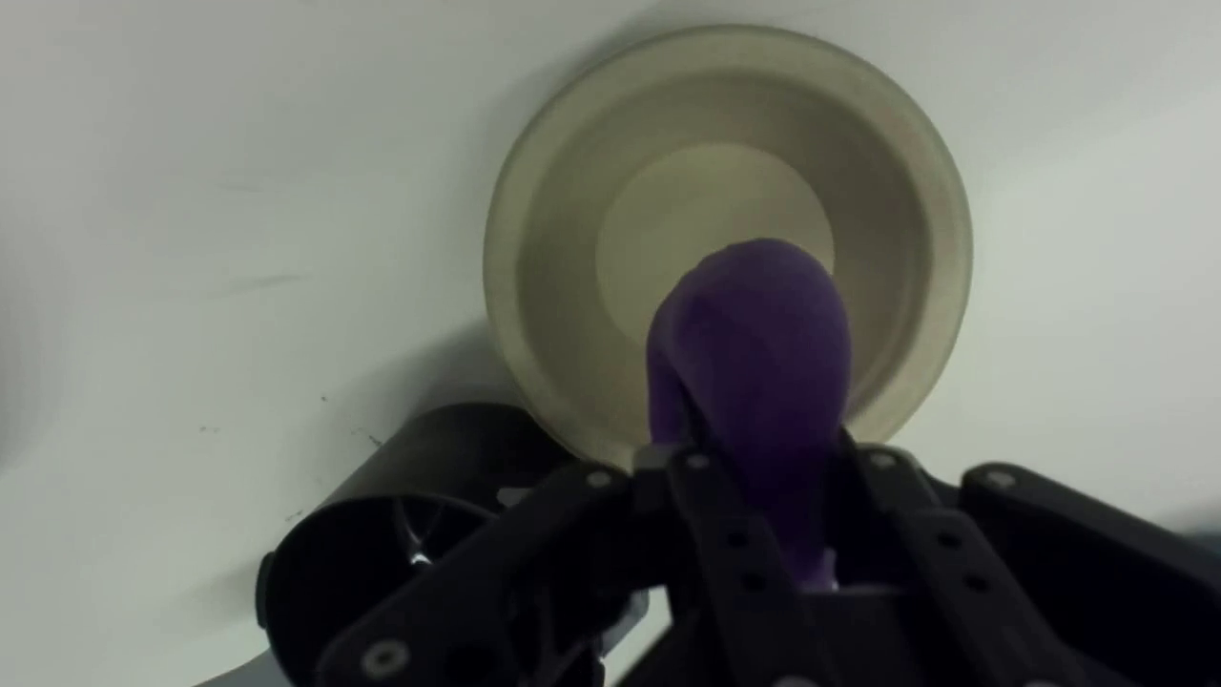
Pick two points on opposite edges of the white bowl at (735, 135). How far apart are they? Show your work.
Physical size ≈ 15.2 cm
Opposite edges: (484, 266), (968, 215)
Size in the image = √((968 − 484)² + (266 − 215)²) = 487 px
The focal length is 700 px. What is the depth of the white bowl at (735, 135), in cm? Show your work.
Distance from the camera = focal length × physical size / size in the image = 700 × 15.2 / 487 = 21.8 cm
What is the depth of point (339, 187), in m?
0.26
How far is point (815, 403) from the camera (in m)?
0.14
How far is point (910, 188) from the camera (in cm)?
21.3
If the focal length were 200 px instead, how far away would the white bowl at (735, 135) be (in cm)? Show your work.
Distance from the camera = focal length × physical size / size in the image = 200 × 15.2 / 487 = 6.2 cm
